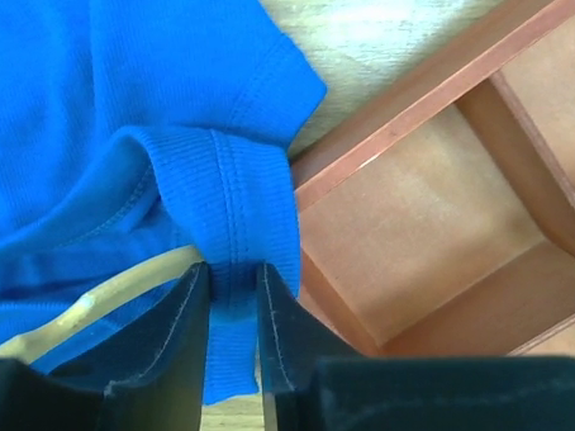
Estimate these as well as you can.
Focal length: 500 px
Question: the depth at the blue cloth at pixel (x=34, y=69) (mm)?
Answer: ~177mm.

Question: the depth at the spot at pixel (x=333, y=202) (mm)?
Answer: ~199mm.

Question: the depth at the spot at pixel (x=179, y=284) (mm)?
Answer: ~124mm.

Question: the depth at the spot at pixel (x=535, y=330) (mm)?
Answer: ~171mm.

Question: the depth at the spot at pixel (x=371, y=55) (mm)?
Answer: ~187mm.

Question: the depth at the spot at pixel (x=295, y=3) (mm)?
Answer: ~181mm.

